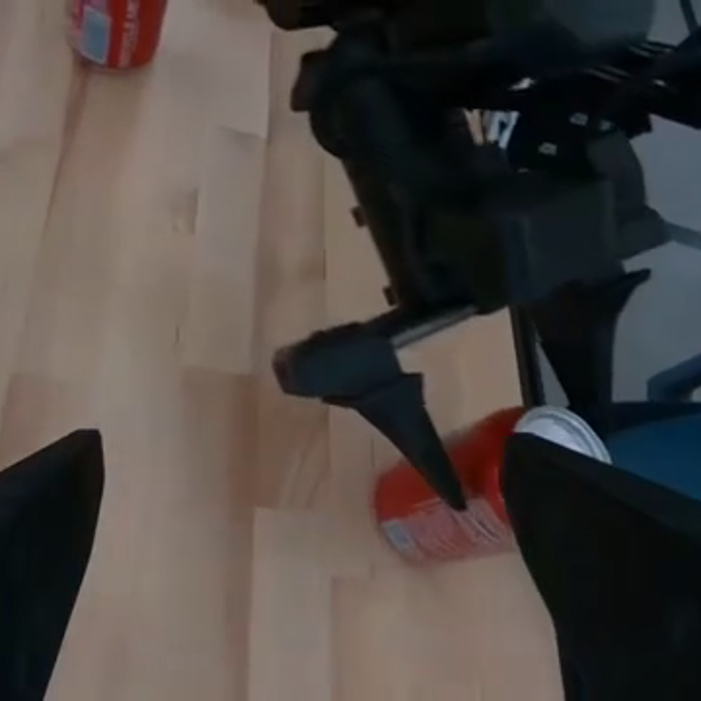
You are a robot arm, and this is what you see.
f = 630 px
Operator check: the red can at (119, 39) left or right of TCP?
left
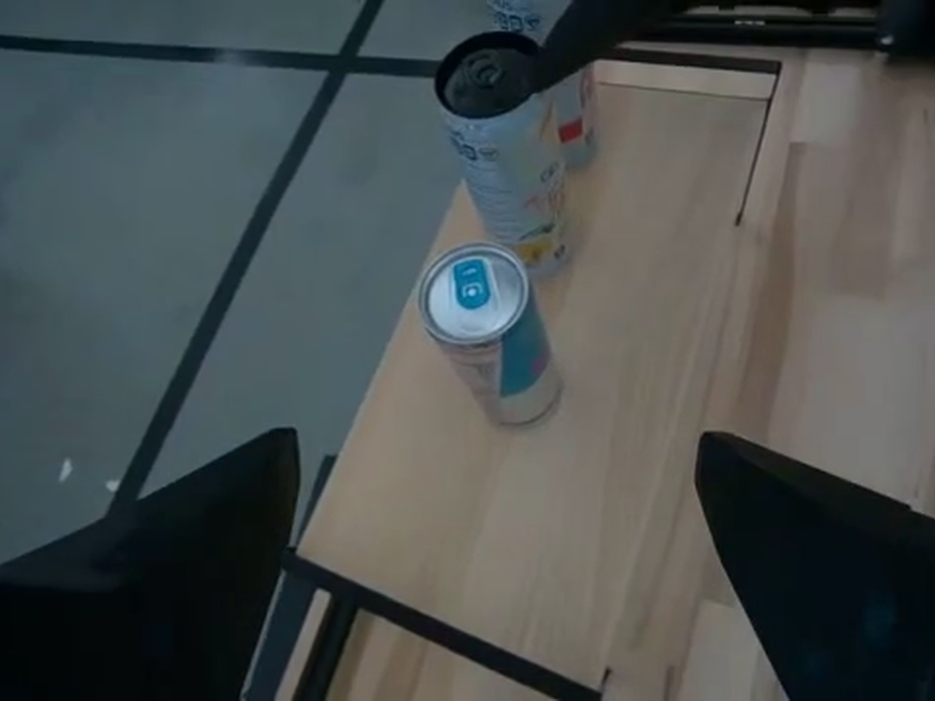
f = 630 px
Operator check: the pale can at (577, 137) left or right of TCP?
right
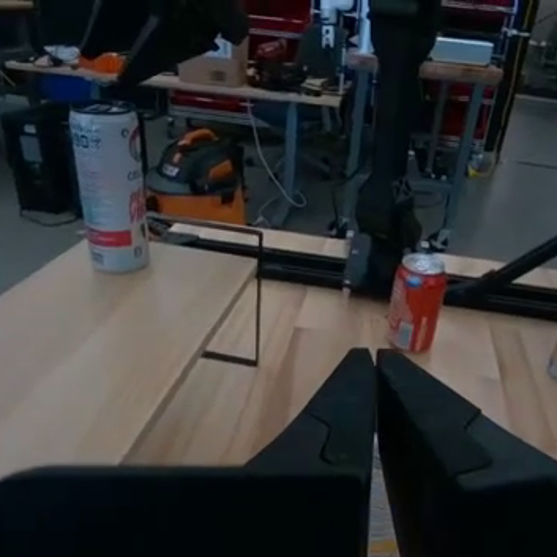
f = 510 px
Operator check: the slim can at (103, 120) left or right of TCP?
left
